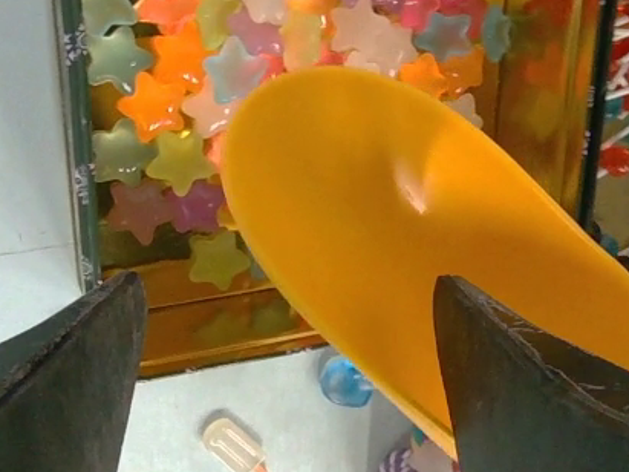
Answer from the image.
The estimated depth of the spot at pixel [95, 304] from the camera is 11.9 centimeters.
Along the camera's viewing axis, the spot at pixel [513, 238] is 16.1 centimeters out.
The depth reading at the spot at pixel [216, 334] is 21.7 centimeters.
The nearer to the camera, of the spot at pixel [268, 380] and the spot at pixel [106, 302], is the spot at pixel [106, 302].
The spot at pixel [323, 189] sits 15.8 centimeters from the camera.
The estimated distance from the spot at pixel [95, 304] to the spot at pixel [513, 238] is 9.8 centimeters.
